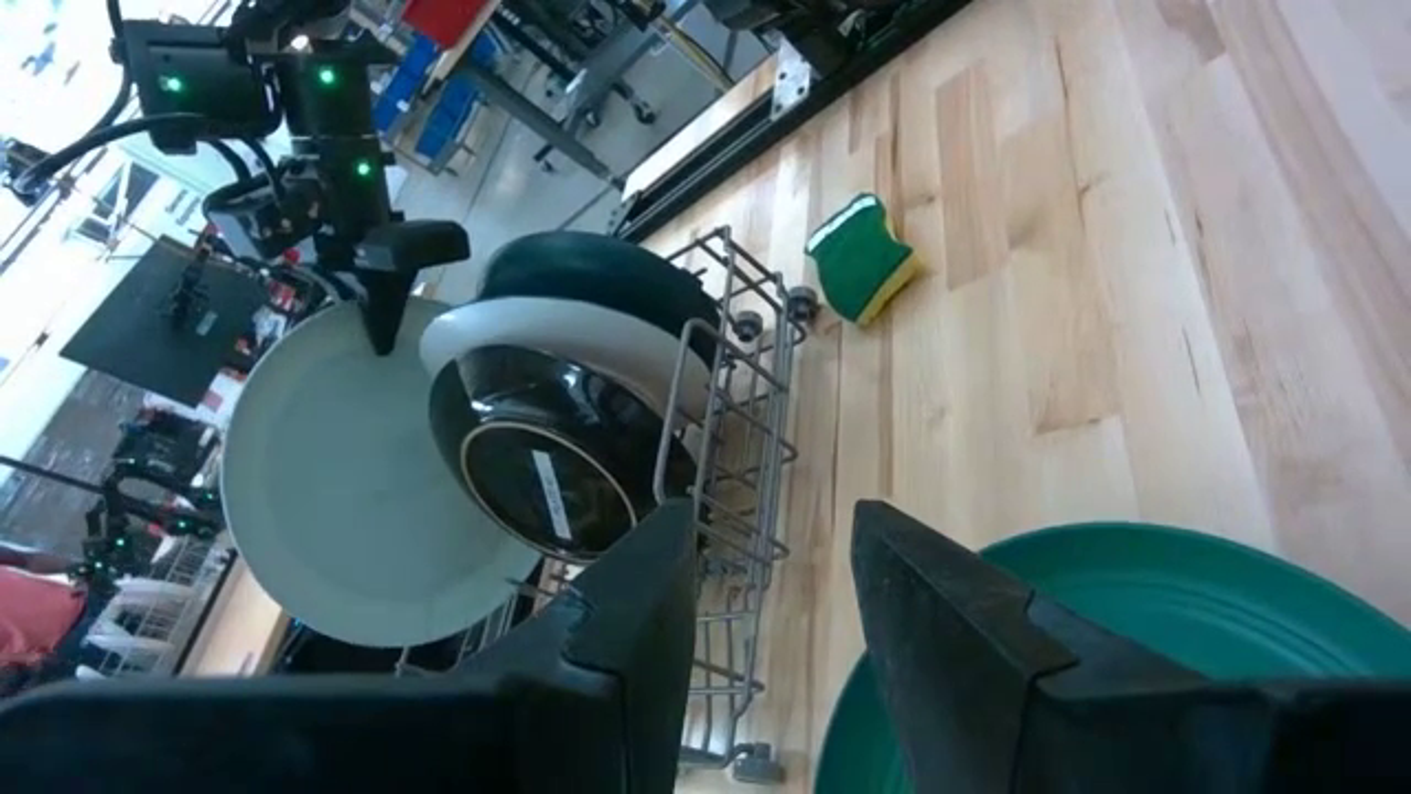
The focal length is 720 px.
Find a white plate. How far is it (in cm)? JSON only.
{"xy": [380, 554], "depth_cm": 54.4}
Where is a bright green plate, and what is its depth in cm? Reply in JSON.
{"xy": [1207, 598], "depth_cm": 27.7}
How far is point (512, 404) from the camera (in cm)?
45.1
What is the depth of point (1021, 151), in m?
0.474
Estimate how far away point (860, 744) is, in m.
0.340
